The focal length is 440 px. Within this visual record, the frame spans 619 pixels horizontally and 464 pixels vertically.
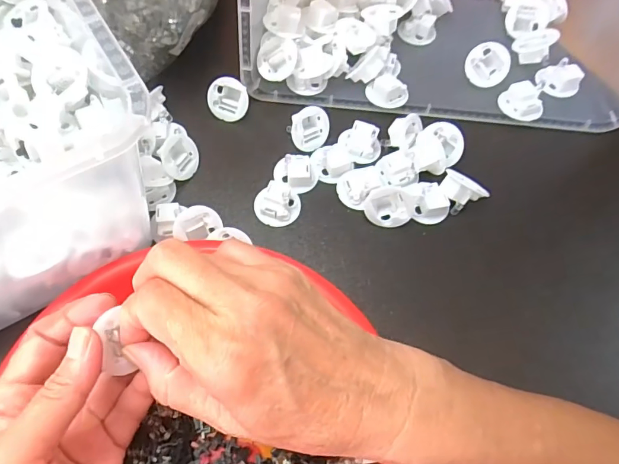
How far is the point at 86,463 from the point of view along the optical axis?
0.646ft

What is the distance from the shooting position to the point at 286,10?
0.326m

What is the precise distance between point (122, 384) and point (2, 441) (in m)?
0.060

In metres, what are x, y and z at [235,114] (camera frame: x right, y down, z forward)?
(-0.061, -0.094, 0.346)

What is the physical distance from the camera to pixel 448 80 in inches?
14.85

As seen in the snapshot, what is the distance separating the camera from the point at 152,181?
11.77 inches

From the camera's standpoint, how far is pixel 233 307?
0.167 metres

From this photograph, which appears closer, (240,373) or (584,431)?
(240,373)

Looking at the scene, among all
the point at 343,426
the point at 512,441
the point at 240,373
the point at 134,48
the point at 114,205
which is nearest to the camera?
the point at 240,373

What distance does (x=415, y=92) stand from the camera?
373 mm

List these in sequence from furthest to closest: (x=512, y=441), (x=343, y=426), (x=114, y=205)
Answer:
(x=114, y=205)
(x=512, y=441)
(x=343, y=426)

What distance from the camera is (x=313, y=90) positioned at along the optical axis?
1.168 ft

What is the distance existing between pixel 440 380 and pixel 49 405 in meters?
0.166

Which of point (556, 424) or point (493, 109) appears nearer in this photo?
point (556, 424)

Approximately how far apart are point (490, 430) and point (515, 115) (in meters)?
0.251

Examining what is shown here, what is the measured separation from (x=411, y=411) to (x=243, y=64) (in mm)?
267

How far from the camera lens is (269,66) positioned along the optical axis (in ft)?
1.127

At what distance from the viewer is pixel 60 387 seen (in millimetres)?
172

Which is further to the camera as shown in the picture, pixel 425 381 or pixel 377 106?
pixel 377 106

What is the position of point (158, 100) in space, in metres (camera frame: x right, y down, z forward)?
(-0.118, -0.102, 0.329)

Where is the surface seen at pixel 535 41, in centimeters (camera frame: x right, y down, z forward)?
(18.4, -15.8, 38.7)

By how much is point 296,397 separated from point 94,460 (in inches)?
4.42

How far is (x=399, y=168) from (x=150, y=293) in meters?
0.215
